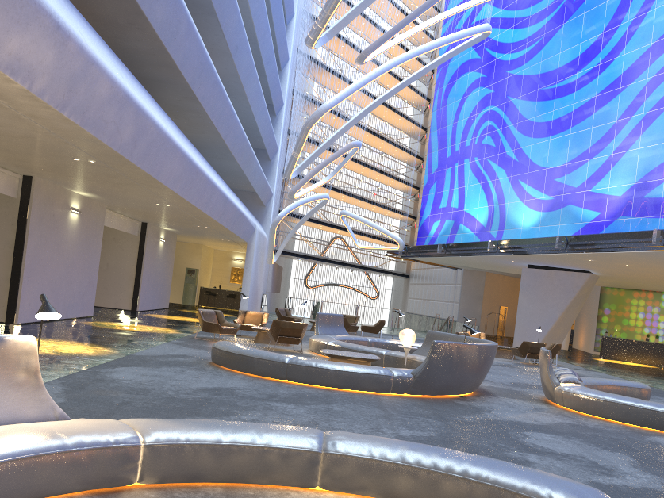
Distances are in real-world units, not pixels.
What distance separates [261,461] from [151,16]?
986cm

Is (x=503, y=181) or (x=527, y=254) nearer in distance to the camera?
(x=527, y=254)

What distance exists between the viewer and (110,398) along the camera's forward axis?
8.33 metres

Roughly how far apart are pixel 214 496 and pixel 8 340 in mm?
1832

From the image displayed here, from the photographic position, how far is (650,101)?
25273 mm

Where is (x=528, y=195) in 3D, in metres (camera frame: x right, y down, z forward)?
(8.88, -2.41, 31.76)

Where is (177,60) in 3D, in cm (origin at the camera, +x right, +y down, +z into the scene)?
(-326, -396, 1513)

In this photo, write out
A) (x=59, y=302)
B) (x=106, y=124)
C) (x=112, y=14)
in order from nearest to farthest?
(x=106, y=124), (x=112, y=14), (x=59, y=302)

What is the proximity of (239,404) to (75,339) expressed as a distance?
22.7ft

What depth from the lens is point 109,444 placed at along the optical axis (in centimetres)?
475

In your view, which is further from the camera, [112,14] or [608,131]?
[608,131]

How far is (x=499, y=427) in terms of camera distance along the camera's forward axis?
950cm

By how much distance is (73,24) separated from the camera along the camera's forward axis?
28.7ft

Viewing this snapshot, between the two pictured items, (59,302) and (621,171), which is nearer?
(59,302)

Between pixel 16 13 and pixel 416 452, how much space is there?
5779 millimetres

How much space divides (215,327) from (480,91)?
977 inches

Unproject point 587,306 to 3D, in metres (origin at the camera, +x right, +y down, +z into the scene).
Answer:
(14.77, 3.33, 40.28)

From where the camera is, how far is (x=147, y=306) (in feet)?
93.4

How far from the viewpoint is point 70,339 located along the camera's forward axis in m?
14.3

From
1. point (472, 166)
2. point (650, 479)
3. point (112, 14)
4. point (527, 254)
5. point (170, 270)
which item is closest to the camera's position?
point (650, 479)

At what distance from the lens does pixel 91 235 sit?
20.8 meters

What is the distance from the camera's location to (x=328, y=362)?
11.6 meters

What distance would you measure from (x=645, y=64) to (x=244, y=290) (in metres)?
18.9
